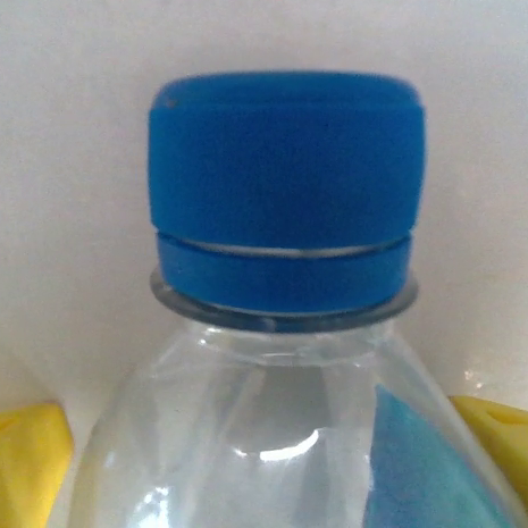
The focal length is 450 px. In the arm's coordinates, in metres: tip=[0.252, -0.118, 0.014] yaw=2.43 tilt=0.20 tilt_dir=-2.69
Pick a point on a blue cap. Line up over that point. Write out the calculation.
Blue cap: at (286, 175)
Where the gripper would land: (245, 421)
Offset right in the picture ≈ 0.006 m
Offset up in the picture ≈ 0.051 m
Picture right, in the arm's axes = (cos(yaw), sin(yaw)) = (cos(2.43), sin(2.43)) = (-0.757, 0.653)
Picture up, in the arm's axes = (-sin(yaw), cos(yaw)) = (-0.653, -0.757)
Move = offset right × picture right + offset up × picture up = 0.006 × (-0.757, 0.653) + 0.051 × (-0.653, -0.757) = (-0.038, -0.035) m
Goal = tip + move = (0.252, -0.118) + (-0.038, -0.035) = (0.214, -0.153) m
Length of the move = √((-0.038)² + (-0.035)²) = 0.052 m
Lined up before moving (within 0.02 m)? 0.052 ≥ 0.02, so no
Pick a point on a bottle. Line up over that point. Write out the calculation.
Bottle: at (286, 411)
Where the gripper would land: (245, 421)
Offset right in the picture ≈ 0.006 m
Offset up in the picture ≈ 0.011 m
Picture right, in the arm's axes = (cos(yaw), sin(yaw)) = (cos(2.43), sin(2.43)) = (-0.757, 0.653)
Picture up, in the arm's axes = (-sin(yaw), cos(yaw)) = (-0.653, -0.757)
Move = offset right × picture right + offset up × picture up = 0.006 × (-0.757, 0.653) + 0.011 × (-0.653, -0.757) = (-0.012, -0.004) m
Goal = tip + move = (0.252, -0.118) + (-0.012, -0.004) = (0.240, -0.122) m
Length of the move = √((-0.012)² + (-0.004)²) = 0.013 m
Lined up before moving (within 0.02 m)? 0.013 < 0.02, so yes
